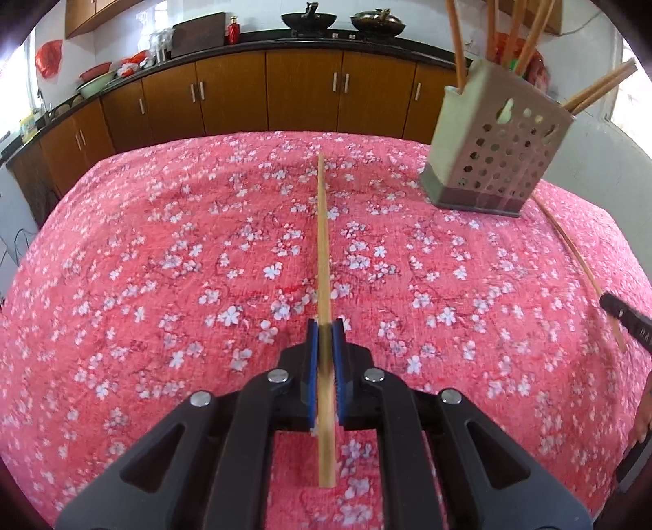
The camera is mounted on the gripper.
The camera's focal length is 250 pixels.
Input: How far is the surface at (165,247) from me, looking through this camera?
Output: Somewhere near 15.7 centimetres.
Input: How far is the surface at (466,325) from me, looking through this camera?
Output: Somewhere near 13.3 centimetres.
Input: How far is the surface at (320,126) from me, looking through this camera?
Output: Somewhere near 119.5 centimetres.
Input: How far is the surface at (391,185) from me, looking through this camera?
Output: Somewhere near 21.9 centimetres.
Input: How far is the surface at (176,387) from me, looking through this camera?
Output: Somewhere near 10.1 centimetres.
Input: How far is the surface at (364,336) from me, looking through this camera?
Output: Somewhere near 12.9 centimetres.
